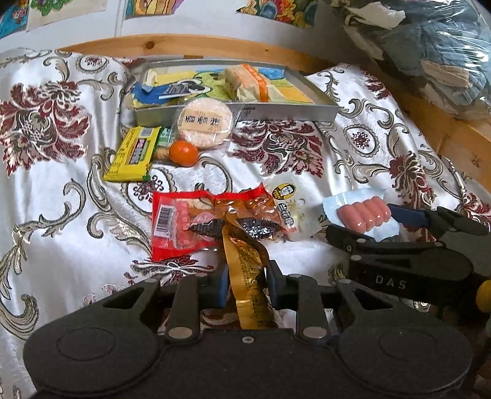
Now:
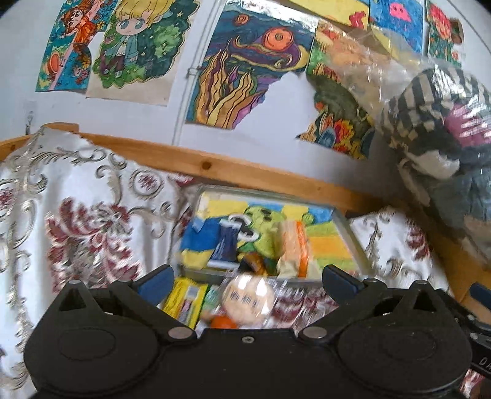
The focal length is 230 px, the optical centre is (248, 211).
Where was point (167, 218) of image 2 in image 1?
[115, 82]
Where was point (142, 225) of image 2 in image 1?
[90, 90]
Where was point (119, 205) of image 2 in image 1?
[67, 81]
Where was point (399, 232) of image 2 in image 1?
[356, 79]
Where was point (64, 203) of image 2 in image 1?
[15, 87]
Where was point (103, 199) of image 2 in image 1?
[51, 79]
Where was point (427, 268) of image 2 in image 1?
[392, 105]
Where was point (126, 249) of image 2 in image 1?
[76, 107]
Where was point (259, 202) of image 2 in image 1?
[207, 68]
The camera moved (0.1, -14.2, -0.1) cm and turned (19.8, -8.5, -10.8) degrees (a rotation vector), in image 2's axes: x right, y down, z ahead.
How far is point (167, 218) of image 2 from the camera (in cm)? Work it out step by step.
In image 1: (115, 82)
Lens distortion: too large to triangulate
Depth: about 38.2 cm
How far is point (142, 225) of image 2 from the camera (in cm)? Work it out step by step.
In image 1: (90, 90)
Lens distortion: too large to triangulate
Depth: about 33.7 cm
